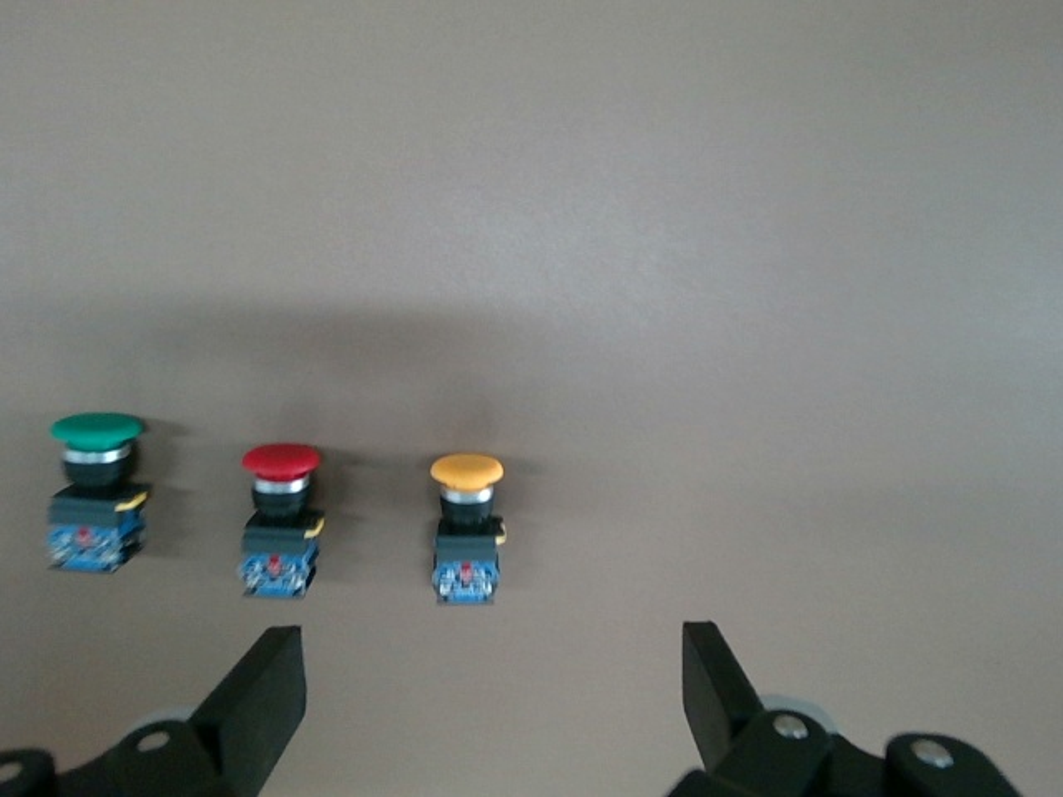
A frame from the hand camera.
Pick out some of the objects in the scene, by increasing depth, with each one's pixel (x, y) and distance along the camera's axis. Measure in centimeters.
- green push button: [83, 432], 32.4 cm
- red push button: [284, 462], 34.3 cm
- yellow push button: [467, 472], 35.1 cm

